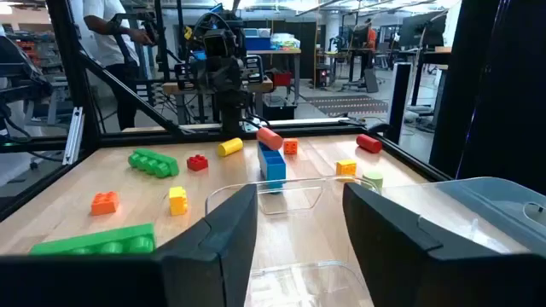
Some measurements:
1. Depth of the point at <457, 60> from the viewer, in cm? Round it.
Close to 173 centimetres.
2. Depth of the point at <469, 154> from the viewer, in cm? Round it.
Close to 200 centimetres.
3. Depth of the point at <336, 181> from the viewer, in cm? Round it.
Close to 52 centimetres.
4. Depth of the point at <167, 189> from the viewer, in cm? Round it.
Close to 52 centimetres.
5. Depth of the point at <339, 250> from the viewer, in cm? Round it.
Close to 34 centimetres.
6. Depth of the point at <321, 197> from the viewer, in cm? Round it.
Close to 46 centimetres.
